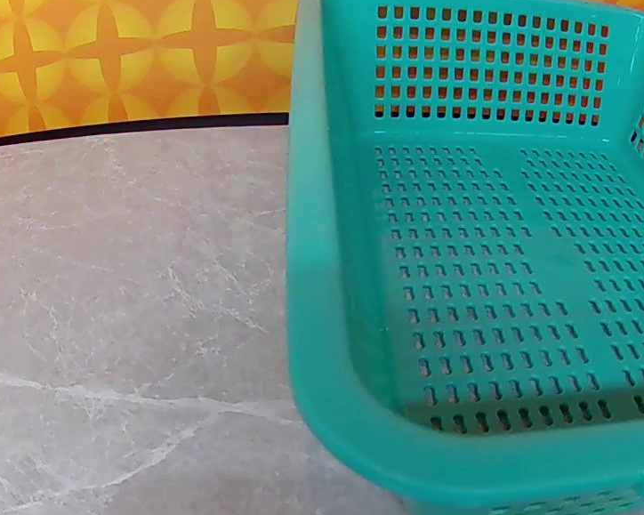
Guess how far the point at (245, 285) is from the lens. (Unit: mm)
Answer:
278
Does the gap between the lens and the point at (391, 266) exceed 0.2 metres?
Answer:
Yes
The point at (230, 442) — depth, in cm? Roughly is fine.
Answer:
21
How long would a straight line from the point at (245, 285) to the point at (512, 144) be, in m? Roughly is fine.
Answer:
0.21
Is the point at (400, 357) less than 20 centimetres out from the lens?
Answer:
No
